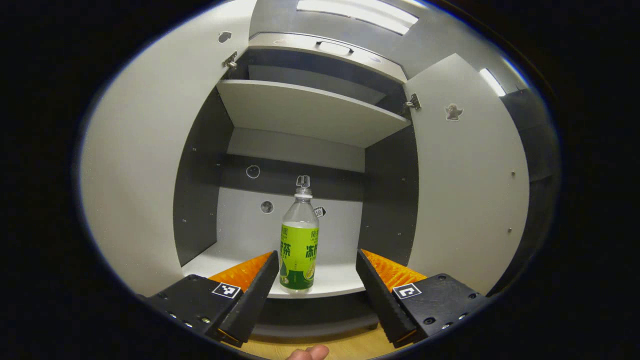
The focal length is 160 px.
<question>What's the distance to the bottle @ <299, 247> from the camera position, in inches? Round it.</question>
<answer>approx. 8 in</answer>
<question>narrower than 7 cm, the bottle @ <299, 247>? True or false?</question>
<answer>true</answer>
